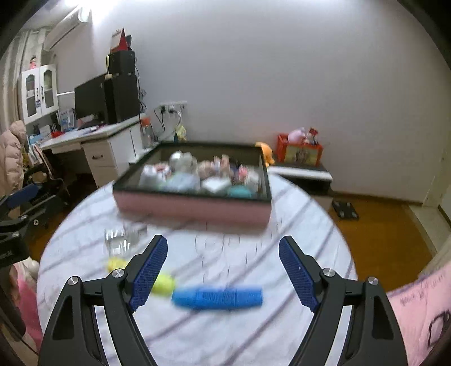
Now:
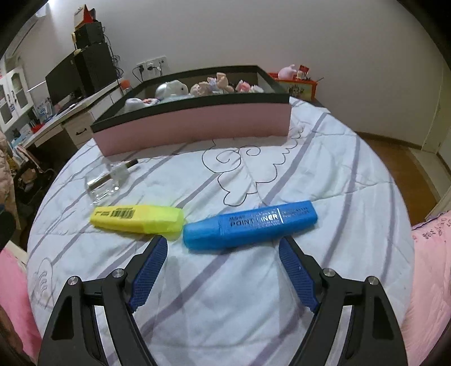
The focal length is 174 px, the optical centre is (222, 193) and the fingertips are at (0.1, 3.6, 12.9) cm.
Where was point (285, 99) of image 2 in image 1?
[267, 202]
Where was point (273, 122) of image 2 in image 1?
[255, 219]
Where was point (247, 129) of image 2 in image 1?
[234, 219]
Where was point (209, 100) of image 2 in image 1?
[207, 197]
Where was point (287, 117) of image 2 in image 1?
[267, 216]
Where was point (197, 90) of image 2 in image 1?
[203, 170]
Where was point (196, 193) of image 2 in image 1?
[185, 268]
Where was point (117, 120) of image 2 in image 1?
[134, 191]
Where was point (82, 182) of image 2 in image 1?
[100, 230]
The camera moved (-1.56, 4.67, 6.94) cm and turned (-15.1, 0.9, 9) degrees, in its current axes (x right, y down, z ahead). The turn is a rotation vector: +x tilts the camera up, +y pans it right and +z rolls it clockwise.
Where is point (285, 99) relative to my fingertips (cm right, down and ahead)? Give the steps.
Same point in image 1: (267, 202)
Lens distortion: too large to triangulate
Estimated depth ≈ 16.9 cm
Right of the camera ≈ 7.3 cm
Down from the camera ≈ -10.8 cm
Offset = (right, down, depth) − fingertips = (7.3, -10.8, 16.9) − (0.1, 3.6, 12.9) = (7.2, -14.4, 4.0) cm
Is that point where the fingertips would close? no
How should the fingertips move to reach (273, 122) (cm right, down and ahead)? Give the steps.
Same point in image 1: (255, 219)
Lens distortion: too large to triangulate
Estimated depth ≈ 19.0 cm
Right of the camera ≈ 6.2 cm
Down from the camera ≈ -8.5 cm
Offset = (right, down, depth) − fingertips = (6.2, -8.5, 19.0) − (0.1, 3.6, 12.9) = (6.1, -12.1, 6.1) cm
Is that point where the fingertips would close? no
